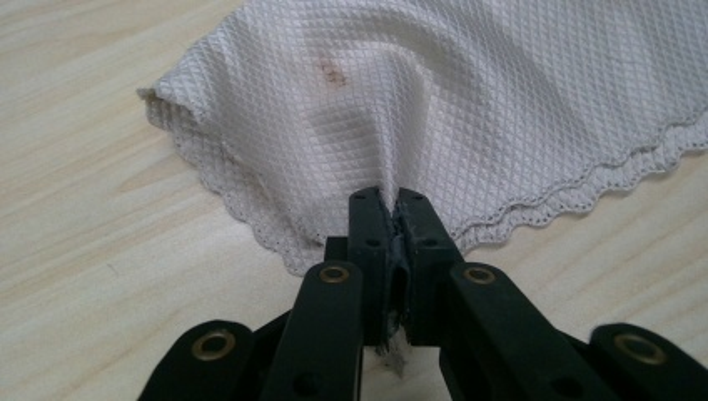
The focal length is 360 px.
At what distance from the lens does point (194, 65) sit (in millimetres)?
102

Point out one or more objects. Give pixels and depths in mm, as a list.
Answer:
- white cloth (433, 107): 115 mm

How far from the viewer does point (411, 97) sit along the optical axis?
110 millimetres

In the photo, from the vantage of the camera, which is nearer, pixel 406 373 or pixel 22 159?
pixel 406 373

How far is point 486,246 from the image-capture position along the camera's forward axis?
0.10 m

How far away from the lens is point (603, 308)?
0.10 meters

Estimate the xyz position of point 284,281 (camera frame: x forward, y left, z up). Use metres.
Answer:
(0.112, 0.021, -0.025)

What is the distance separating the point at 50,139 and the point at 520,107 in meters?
0.16

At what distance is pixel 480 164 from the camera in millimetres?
107

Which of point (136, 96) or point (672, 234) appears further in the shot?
point (136, 96)

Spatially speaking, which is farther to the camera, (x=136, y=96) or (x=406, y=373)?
(x=136, y=96)

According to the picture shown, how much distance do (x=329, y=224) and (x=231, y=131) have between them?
0.131 feet

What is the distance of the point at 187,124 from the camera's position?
109 millimetres

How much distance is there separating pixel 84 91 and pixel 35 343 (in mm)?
90

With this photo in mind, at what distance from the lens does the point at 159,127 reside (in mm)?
126

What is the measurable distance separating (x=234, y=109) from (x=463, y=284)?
0.08m

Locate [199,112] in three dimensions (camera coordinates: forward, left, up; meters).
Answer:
(0.100, 0.042, 0.024)

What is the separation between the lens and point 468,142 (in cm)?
11.0
